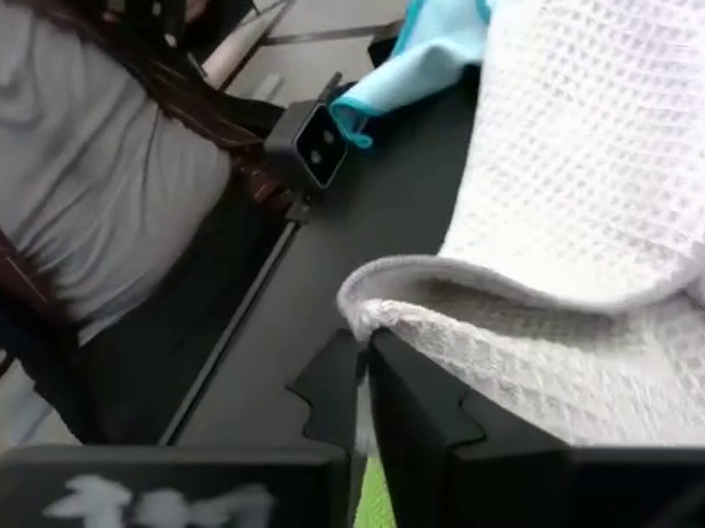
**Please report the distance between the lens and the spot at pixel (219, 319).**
About 24.5 inches.

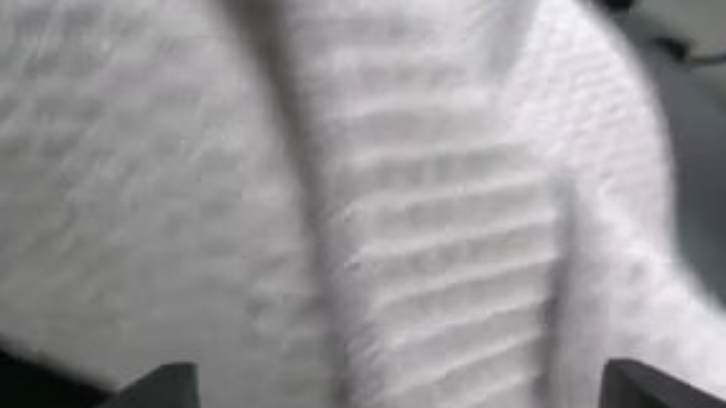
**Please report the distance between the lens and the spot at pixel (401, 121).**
About 5.6 inches.

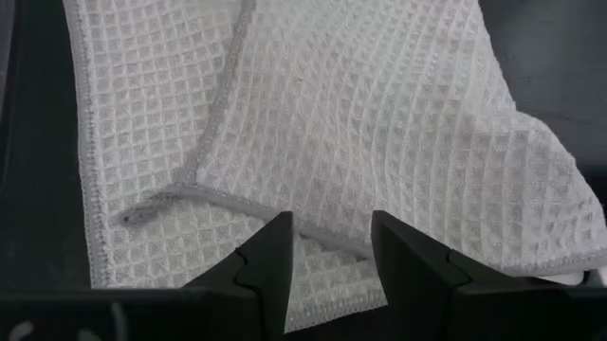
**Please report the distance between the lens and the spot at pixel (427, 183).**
About 5.2 inches.

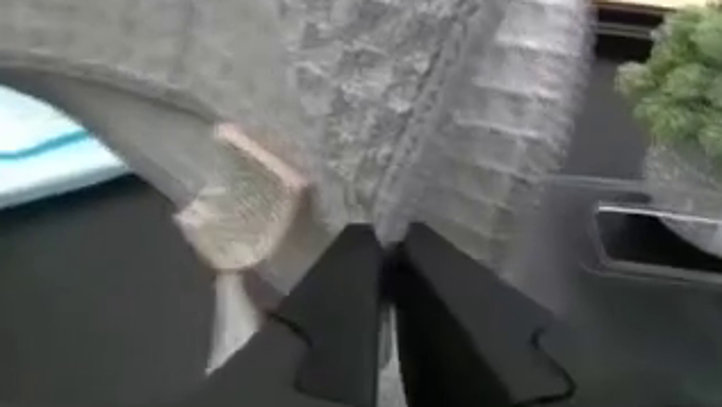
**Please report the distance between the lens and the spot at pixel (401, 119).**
About 4.3 inches.

